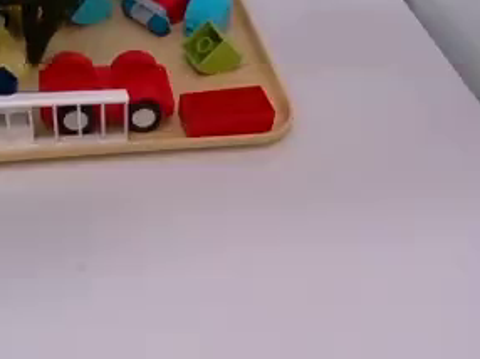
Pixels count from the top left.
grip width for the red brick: 4 cm.
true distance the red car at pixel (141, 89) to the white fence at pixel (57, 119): 6 cm.
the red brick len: 7 cm.
